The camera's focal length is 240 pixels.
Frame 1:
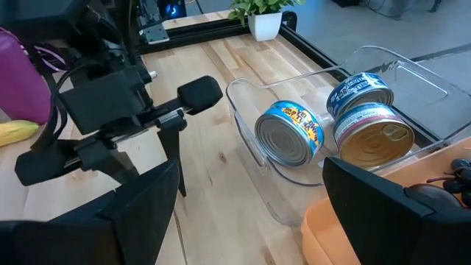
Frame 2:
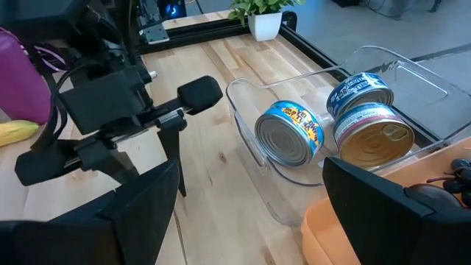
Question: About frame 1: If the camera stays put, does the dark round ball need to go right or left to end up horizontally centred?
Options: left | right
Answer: left

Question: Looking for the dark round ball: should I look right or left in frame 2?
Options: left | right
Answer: right

